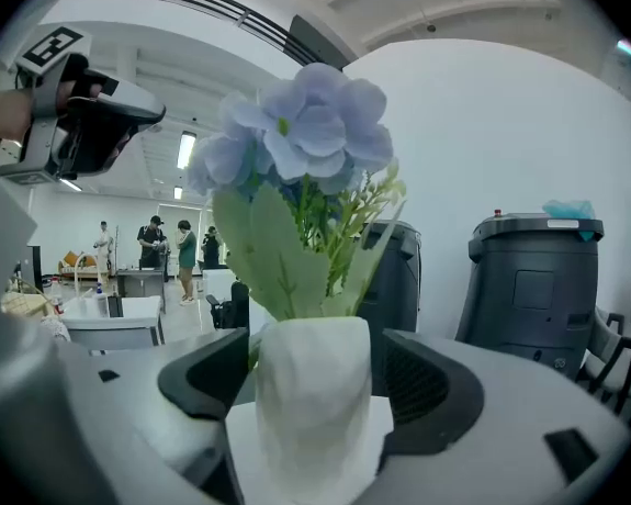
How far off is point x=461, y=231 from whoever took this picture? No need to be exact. 103cm
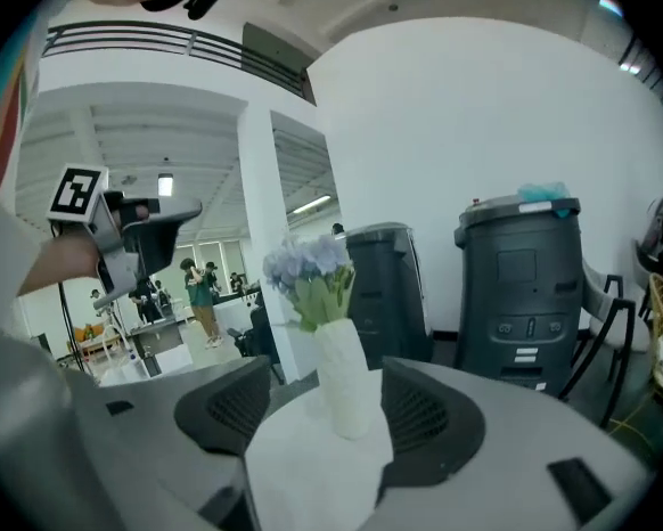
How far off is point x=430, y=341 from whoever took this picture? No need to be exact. 115cm
